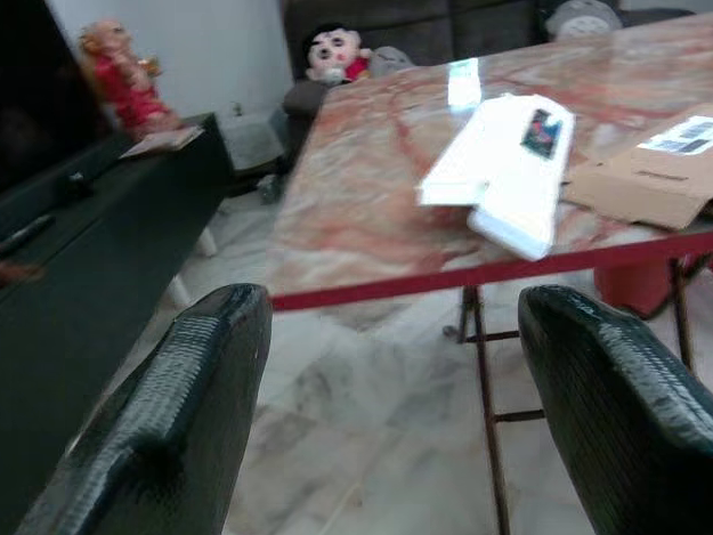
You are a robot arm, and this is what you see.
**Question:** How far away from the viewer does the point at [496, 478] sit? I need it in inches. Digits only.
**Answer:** 31.6

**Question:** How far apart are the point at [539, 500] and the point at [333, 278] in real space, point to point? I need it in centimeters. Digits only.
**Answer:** 75.2

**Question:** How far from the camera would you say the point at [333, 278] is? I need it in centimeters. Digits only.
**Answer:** 36.4

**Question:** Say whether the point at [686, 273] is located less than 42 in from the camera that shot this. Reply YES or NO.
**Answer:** YES

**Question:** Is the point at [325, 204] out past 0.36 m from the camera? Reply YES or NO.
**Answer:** YES

